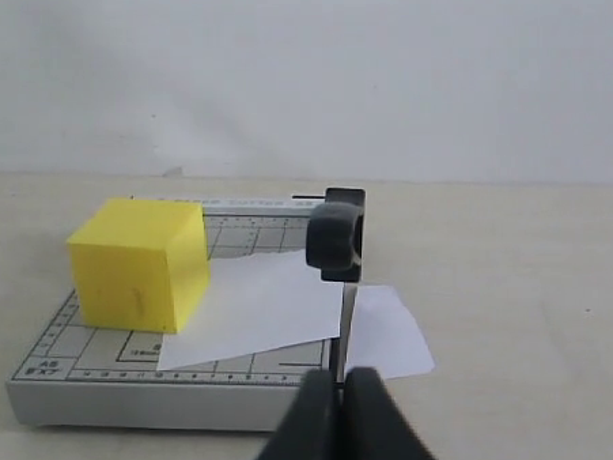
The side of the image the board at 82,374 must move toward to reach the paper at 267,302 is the right.
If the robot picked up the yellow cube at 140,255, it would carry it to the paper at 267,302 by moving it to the right in the frame.
